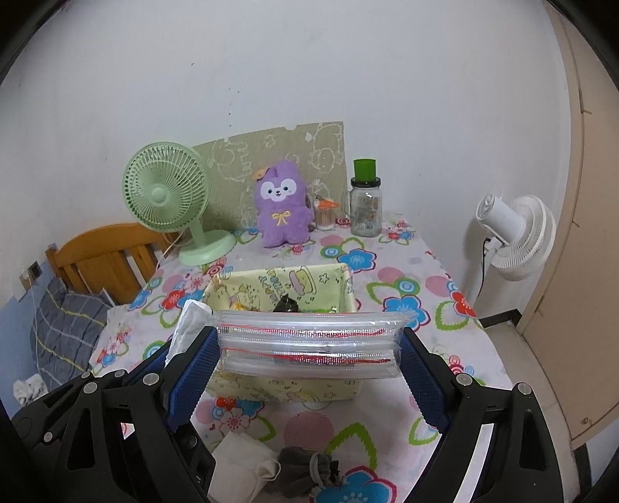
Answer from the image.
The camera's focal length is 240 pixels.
Who's closer to the camera, the point at (105, 235) or the point at (185, 344)?
The point at (185, 344)
what is distance between the point at (185, 344) and the point at (105, 235)
I need it in centimeters. Round it.
Approx. 89 centimeters
Depth estimate for the point at (361, 374), please. I need it in centimeters. Round it.
Approx. 10 centimeters
Given the point at (448, 331) and the point at (227, 169), return the one farther from the camera.
The point at (227, 169)
Which is at less depth: the point at (445, 183) or the point at (349, 447)?
The point at (349, 447)
